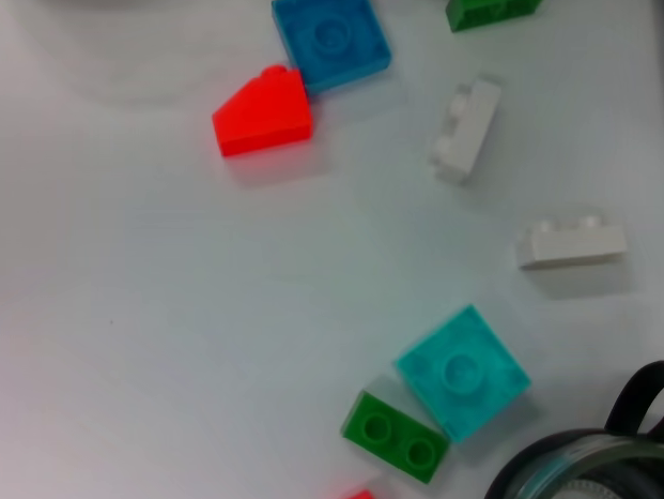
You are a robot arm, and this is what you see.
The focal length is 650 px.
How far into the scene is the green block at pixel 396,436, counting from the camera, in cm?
About 20.7 centimeters

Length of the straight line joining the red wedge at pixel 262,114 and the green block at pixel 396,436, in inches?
About 4.5 inches

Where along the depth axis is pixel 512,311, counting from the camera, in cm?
About 22.5 centimeters

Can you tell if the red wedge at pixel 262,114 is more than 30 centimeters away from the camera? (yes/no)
No

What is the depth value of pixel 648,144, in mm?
About 241 millimeters

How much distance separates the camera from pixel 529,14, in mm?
About 244 millimeters

